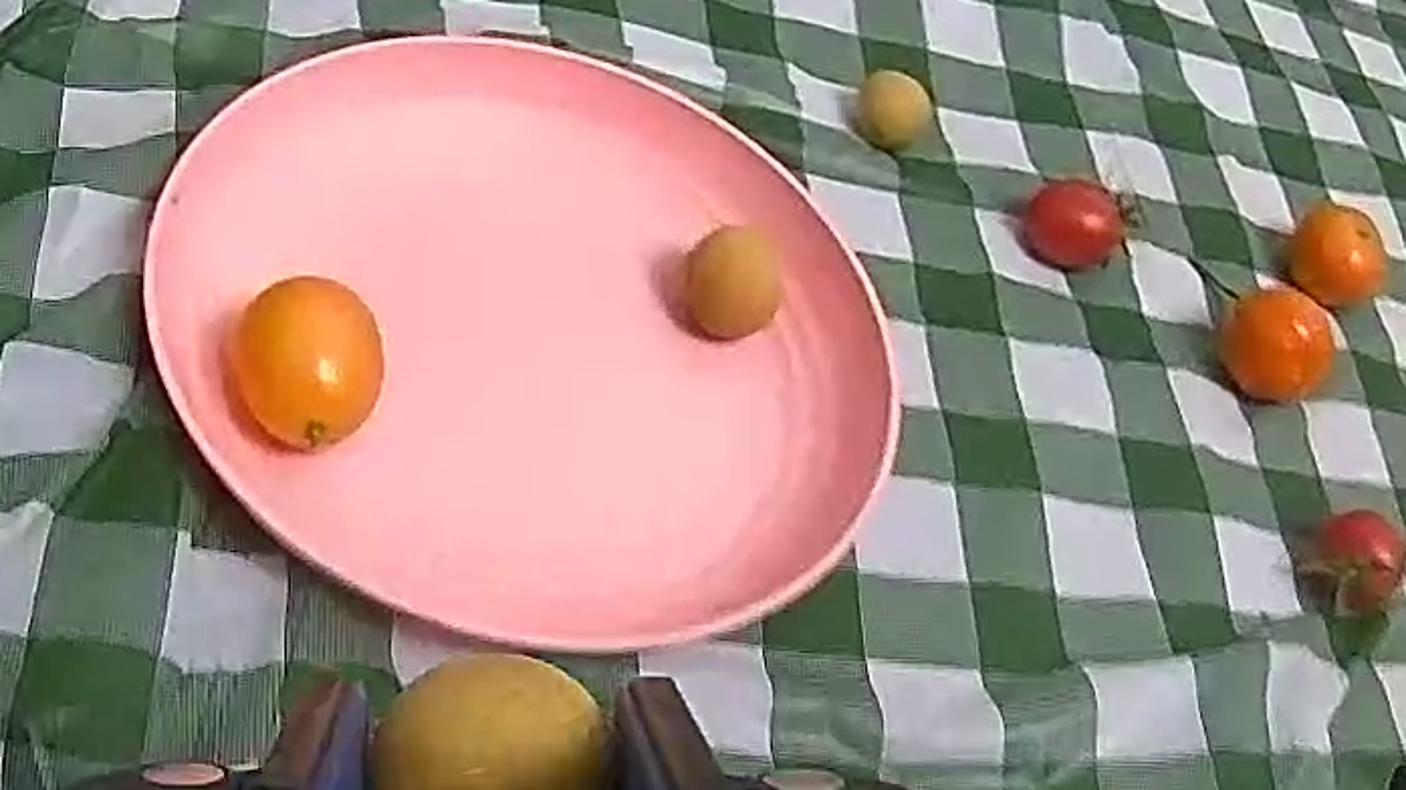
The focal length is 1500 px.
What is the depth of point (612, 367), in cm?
40.9
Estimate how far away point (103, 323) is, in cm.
36.6
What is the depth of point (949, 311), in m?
0.462
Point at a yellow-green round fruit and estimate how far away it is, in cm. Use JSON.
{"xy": [493, 776], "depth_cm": 13.0}
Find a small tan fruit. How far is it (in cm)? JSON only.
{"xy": [735, 283], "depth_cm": 41.3}
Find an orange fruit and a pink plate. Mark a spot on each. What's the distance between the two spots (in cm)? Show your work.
Orange fruit: at (307, 363), depth ~ 35.5 cm
Pink plate: at (539, 494), depth ~ 37.7 cm
Offset in the image plane ~ 6.5 cm
Depth offset = 37.7 - 35.5 = 2.2 cm
Distance = sqrt(offset in the image plane**2 + depth offset**2) = sqrt(6.5**2 + 2.2**2) = 6.9 cm
